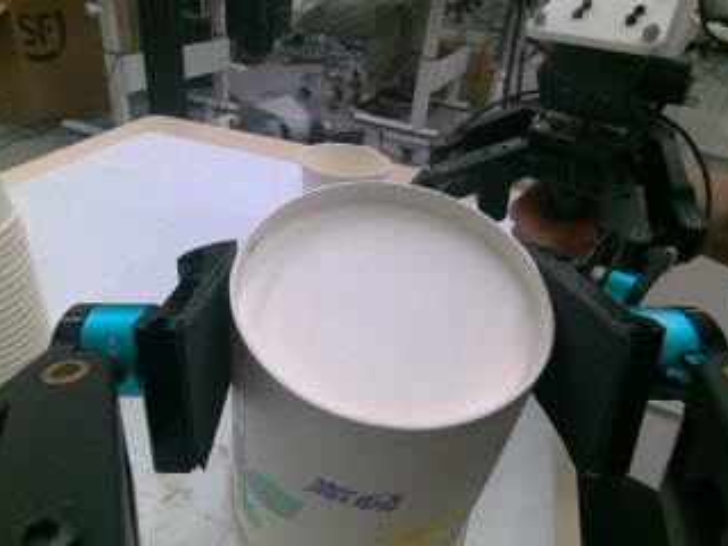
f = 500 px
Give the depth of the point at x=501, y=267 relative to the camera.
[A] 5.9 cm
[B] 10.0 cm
B
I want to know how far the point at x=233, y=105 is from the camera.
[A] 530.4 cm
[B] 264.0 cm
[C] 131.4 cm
B
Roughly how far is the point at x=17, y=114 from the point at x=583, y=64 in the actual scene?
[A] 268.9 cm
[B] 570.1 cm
A
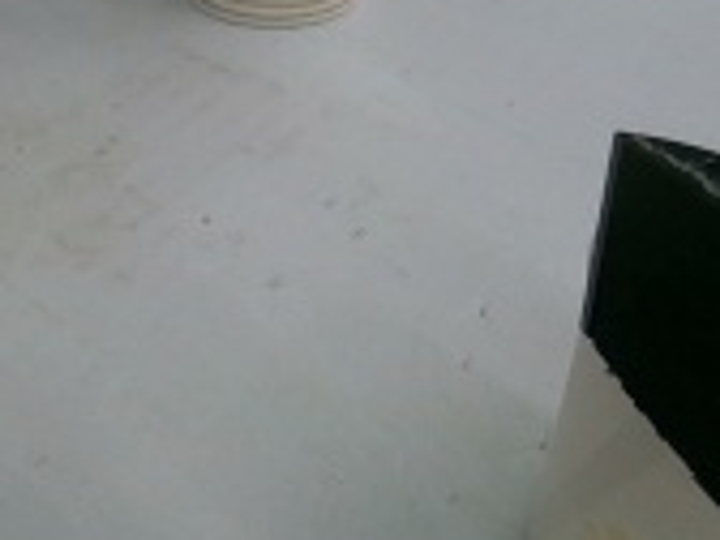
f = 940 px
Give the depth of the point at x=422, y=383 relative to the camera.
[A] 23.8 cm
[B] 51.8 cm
A
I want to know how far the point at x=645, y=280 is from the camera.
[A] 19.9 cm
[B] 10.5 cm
B
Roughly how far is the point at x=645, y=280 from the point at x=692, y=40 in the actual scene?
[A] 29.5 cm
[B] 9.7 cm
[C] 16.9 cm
A
